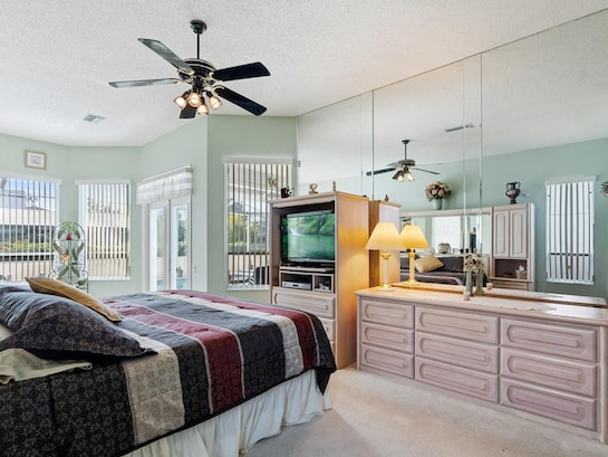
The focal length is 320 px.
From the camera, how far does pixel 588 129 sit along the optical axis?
252cm

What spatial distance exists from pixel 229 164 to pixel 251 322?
287cm

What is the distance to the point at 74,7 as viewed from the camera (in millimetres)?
2323

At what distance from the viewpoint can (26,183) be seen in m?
5.29

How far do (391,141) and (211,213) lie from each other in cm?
247

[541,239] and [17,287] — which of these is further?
[541,239]

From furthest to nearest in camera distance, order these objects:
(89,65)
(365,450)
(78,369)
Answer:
1. (89,65)
2. (365,450)
3. (78,369)

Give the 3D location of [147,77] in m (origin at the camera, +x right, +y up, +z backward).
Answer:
(-1.61, 1.56, -3.33)

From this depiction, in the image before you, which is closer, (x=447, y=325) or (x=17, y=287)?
(x=17, y=287)

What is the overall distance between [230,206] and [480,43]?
3273 mm

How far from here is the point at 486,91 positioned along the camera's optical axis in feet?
9.76

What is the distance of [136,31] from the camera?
2587 millimetres

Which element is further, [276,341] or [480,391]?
[480,391]

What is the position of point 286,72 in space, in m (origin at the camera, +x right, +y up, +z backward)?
(-0.18, 1.55, -3.20)

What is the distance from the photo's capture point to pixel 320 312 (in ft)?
10.7

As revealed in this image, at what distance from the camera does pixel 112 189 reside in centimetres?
578

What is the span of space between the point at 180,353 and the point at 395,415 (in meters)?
1.62

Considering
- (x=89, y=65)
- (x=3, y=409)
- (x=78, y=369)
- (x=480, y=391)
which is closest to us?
(x=3, y=409)

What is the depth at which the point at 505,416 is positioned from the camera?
7.33ft

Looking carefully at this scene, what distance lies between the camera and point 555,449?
1874 mm

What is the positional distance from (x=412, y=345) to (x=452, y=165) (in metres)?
1.75

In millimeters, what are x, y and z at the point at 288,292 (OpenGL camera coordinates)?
(-174, -714, -3586)

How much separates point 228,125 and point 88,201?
3258 mm
